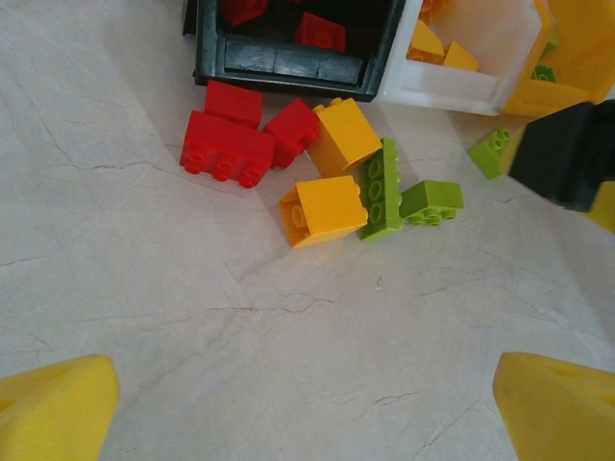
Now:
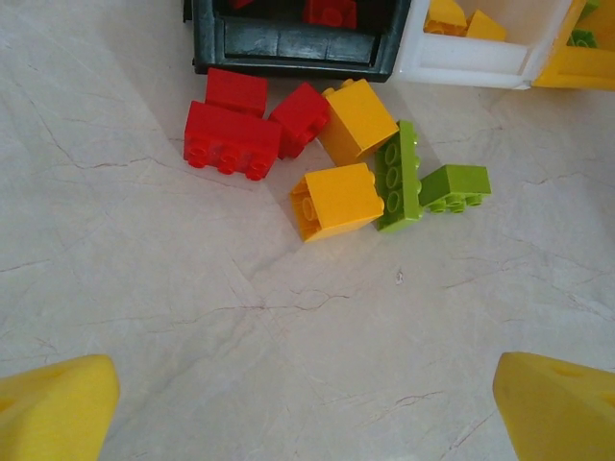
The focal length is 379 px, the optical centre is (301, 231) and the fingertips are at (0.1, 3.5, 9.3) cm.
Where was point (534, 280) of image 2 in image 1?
[501, 291]
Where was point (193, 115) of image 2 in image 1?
[193, 123]
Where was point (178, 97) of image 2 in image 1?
[175, 106]
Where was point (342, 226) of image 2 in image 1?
[329, 233]
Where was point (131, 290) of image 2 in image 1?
[124, 289]
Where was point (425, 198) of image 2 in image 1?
[404, 210]
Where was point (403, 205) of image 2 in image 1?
[385, 215]
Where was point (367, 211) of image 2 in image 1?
[353, 220]
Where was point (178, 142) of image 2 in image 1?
[174, 148]
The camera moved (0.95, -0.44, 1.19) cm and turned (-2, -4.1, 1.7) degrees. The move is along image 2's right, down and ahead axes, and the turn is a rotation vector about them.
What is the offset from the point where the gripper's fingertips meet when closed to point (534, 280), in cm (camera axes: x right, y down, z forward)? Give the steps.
Same point in image 1: (501, 291)
Lens distortion: small
Without the rotation = (501, 291) rotated by (2, 4.1, -1.7) degrees = (538, 273)
Shift in y = 273 - 280 = -7 px, too small to triangulate
Depth ≈ 27.0 cm
Right of the camera ≈ 16.8 cm
Down from the camera ≈ 3.6 cm
Offset = (right, down, depth) - fingertips = (16.8, 3.6, 27.0) - (0.1, 3.5, 9.3) = (16.7, 0.1, 17.7) cm
Between the fingers? no
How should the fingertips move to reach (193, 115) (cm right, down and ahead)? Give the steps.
Same point in image 1: (193, 123)
Lens distortion: small
Without the rotation = (193, 123) rotated by (2, 4.1, -1.7) degrees = (218, 113)
Shift in x = 218 - 193 = 25 px
Pixels from centre = 218 - 301 = -83 px
Depth = (focal length × move right - pixels from centre × move ahead) / shift = (379 × 0.95 - (-83) × 1.19) / 25 = (360.05 - (-98.77)) / 25 = 458.82 / 25 = 18.4 cm
Right of the camera = (x - centre x) × depth / focal length = (193 - 301) × 18.4 / 379 = -5.2 cm
Down from the camera = (y - centre y) × depth / focal length = (115 - 231) × 18.4 / 379 = -5.6 cm
Offset = (right, down, depth) - fingertips = (-5.2, -5.6, 18.4) - (0.1, 3.5, 9.3) = (-5.3, -9.1, 9.1) cm
Between the fingers? no
